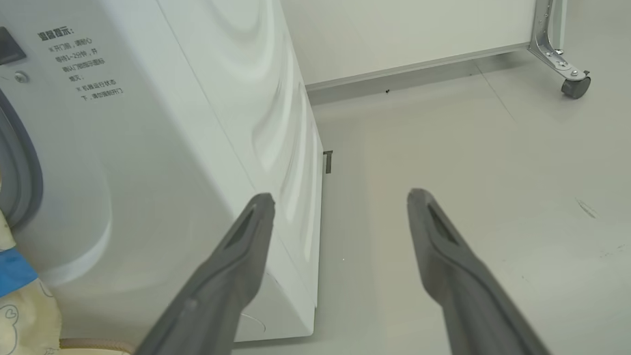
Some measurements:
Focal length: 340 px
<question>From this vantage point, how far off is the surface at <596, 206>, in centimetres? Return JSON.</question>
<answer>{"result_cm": 49.6}</answer>
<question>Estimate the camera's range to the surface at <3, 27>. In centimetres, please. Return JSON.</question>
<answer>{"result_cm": 20.9}</answer>
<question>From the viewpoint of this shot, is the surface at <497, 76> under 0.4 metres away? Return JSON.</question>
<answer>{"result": false}</answer>
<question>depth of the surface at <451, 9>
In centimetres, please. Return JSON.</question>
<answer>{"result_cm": 69.2}</answer>
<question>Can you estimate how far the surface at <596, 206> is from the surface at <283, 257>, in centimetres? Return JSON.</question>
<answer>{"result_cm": 49.1}</answer>
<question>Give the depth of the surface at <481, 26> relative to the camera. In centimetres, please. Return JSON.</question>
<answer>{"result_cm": 71.6}</answer>
